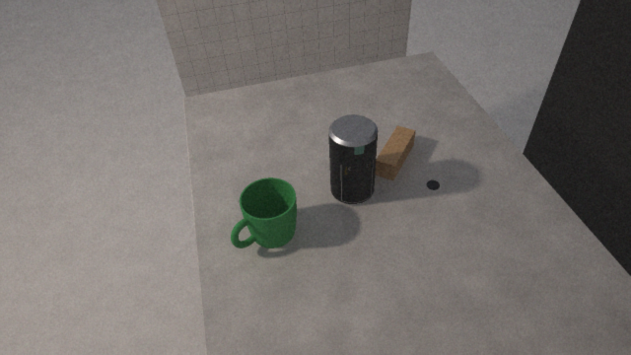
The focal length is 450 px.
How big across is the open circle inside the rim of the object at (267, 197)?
2.8 inches
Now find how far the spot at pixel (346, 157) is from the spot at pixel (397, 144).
5.7 inches
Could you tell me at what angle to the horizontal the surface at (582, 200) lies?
90°
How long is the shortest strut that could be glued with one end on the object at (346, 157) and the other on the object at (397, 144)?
0.6 inches
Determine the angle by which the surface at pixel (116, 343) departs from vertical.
90°
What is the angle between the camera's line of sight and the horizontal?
45°
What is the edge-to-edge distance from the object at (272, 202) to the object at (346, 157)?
2.6 inches
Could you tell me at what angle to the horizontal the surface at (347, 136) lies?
1°
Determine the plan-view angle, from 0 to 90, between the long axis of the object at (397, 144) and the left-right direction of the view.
62°
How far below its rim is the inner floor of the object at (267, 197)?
2.6 inches
